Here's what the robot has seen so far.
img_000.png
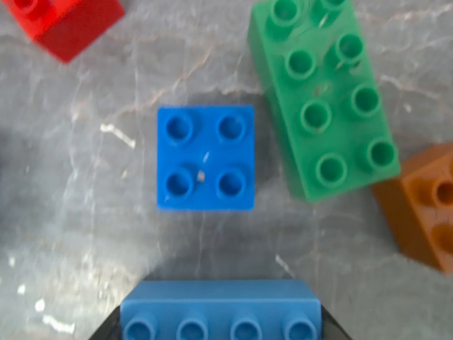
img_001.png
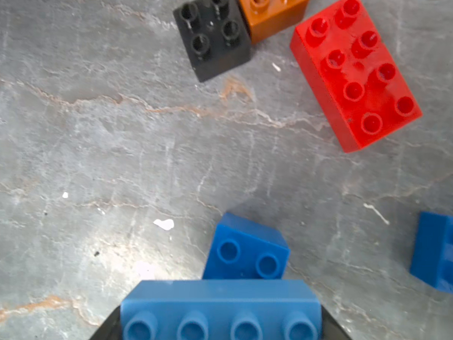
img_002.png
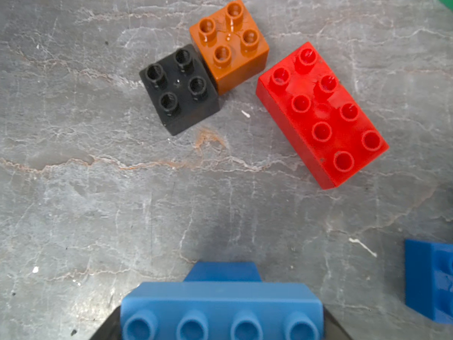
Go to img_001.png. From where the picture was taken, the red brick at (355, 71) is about 5 in away.
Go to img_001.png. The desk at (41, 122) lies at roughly 6 in from the camera.
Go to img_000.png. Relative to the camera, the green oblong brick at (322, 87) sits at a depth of 3 in.
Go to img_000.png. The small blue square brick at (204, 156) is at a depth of 3 in.
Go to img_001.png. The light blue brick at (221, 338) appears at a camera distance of 3 in.
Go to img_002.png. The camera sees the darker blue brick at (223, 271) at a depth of 5 in.
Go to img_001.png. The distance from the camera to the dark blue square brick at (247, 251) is 4 in.
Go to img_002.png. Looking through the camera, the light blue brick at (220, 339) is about 3 in away.
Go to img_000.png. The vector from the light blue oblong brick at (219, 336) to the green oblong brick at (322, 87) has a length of 3 in.
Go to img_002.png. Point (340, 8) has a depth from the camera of 6 in.
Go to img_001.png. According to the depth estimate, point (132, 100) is 6 in from the camera.
